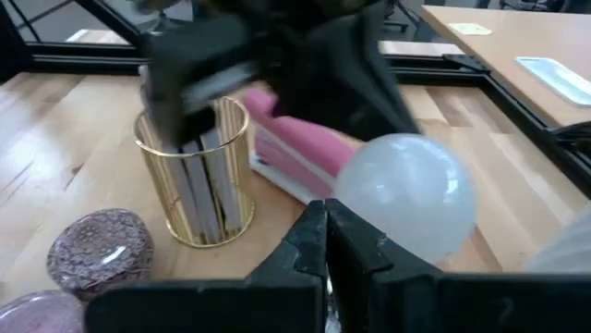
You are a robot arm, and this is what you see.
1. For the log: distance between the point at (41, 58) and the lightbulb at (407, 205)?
0.565 meters.
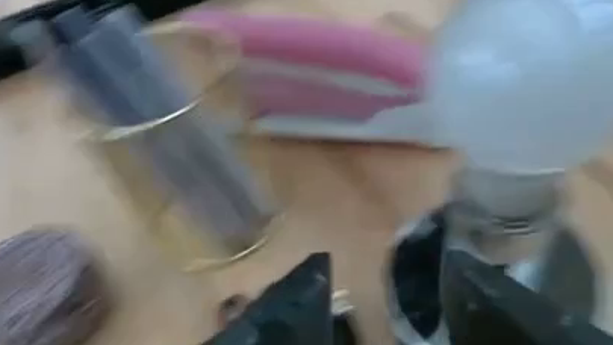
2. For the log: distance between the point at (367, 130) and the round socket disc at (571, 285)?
0.141 meters.
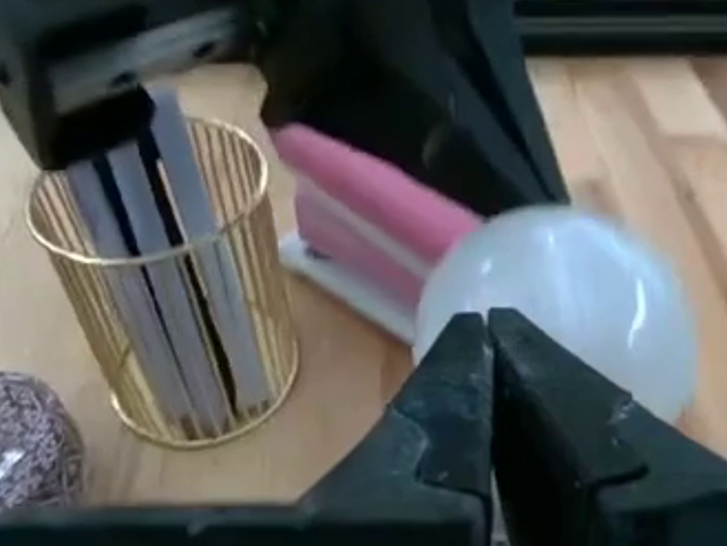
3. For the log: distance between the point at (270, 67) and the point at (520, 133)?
0.063 meters.
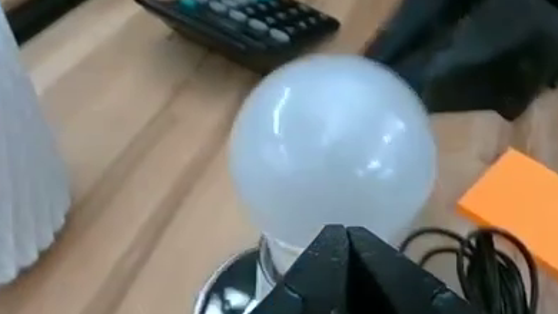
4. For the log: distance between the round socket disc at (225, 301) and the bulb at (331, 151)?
0.135 meters.
